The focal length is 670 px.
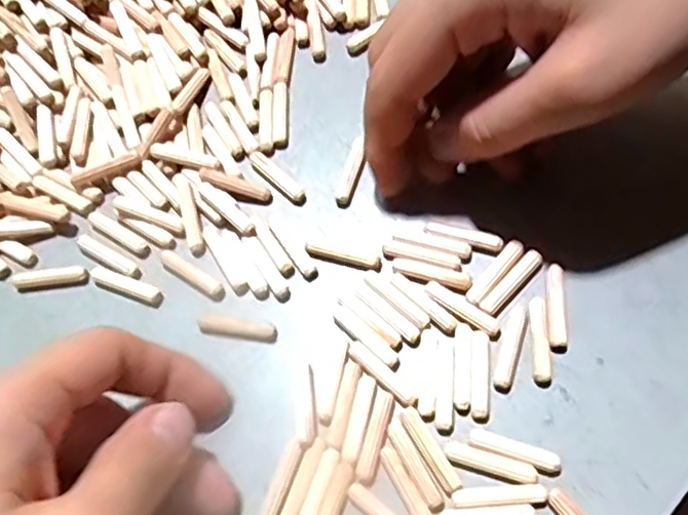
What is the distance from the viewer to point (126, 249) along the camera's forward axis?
0.863 feet

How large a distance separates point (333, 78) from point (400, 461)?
0.533 ft

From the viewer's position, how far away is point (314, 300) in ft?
0.814

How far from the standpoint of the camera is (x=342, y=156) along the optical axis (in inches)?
10.70

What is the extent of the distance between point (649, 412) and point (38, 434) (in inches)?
7.29

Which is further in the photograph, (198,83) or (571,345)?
(198,83)

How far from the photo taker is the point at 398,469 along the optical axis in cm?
21.8

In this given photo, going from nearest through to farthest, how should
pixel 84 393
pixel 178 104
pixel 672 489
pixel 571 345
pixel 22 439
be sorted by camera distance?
pixel 22 439
pixel 84 393
pixel 672 489
pixel 571 345
pixel 178 104

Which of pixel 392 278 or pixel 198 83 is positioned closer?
pixel 392 278

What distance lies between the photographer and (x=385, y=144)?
0.769ft

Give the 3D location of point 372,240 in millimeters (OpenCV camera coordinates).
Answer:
(11, -6, 253)

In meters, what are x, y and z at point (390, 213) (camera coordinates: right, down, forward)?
(0.018, -0.017, 0.259)

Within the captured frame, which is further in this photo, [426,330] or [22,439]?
[426,330]

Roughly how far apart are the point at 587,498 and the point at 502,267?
81 millimetres

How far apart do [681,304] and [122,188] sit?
21.7 cm

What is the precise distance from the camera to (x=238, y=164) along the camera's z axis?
0.273m

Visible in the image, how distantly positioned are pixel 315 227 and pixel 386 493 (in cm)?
10.1

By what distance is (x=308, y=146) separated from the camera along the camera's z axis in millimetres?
277

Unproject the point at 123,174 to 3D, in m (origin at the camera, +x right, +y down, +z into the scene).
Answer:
(-0.091, -0.034, 0.275)

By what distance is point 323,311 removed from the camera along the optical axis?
245 millimetres

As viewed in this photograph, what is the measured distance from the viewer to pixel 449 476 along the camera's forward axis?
217 mm

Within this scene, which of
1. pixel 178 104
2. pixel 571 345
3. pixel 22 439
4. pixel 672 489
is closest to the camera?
pixel 22 439
